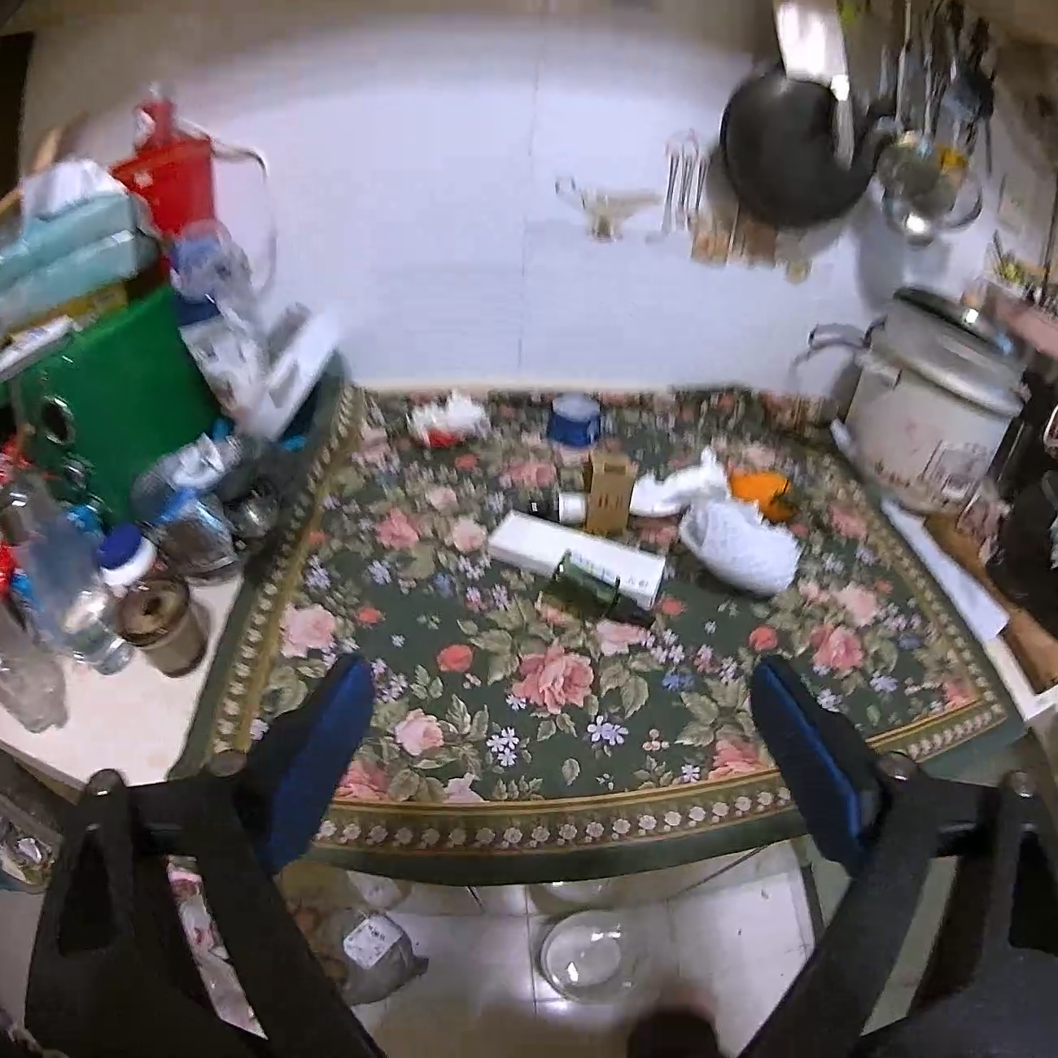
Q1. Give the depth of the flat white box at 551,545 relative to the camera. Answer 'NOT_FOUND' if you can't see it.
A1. Approximately 45.6 cm.

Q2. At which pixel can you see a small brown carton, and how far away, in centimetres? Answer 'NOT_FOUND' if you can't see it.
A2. 611,485, 45.9 cm

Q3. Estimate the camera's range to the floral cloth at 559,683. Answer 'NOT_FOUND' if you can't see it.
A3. Approximately 36.5 cm.

